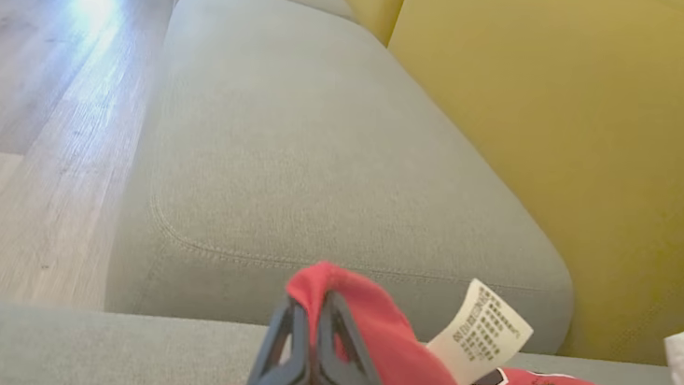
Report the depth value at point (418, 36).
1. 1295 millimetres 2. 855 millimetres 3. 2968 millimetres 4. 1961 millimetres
1
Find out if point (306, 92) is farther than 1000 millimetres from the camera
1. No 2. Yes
1
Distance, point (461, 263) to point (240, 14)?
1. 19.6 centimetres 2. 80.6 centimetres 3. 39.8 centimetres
2
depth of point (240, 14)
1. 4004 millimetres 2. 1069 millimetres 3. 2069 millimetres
2
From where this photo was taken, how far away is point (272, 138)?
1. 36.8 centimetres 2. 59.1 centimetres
2
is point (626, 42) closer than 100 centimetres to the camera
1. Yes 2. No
1
